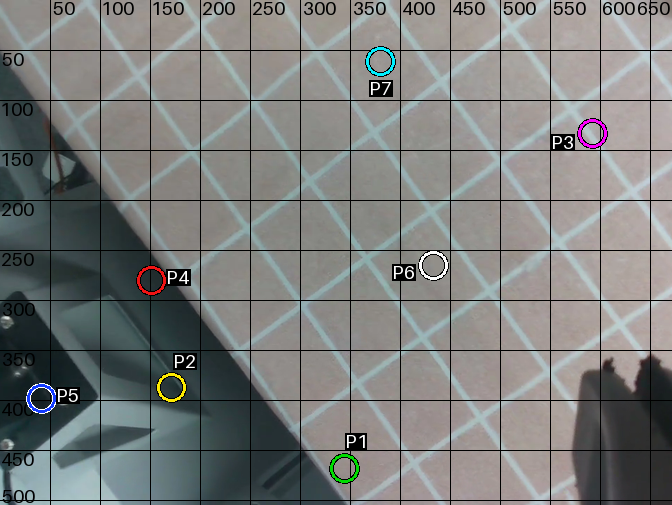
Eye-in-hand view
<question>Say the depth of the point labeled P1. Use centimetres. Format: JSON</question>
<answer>{"answer_cm": 32}</answer>
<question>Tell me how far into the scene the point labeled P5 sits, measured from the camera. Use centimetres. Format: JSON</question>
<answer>{"answer_cm": 34}</answer>
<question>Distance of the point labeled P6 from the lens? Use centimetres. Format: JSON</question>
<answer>{"answer_cm": 31}</answer>
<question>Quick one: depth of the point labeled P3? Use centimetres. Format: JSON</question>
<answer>{"answer_cm": 29}</answer>
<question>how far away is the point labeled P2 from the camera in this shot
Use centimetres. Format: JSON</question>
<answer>{"answer_cm": 54}</answer>
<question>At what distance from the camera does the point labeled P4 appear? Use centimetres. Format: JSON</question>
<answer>{"answer_cm": 63}</answer>
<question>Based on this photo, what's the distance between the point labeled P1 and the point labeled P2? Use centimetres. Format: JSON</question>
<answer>{"answer_cm": 27}</answer>
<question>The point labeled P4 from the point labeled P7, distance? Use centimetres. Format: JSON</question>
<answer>{"answer_cm": 39}</answer>
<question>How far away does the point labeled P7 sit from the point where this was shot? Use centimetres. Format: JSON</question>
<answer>{"answer_cm": 31}</answer>
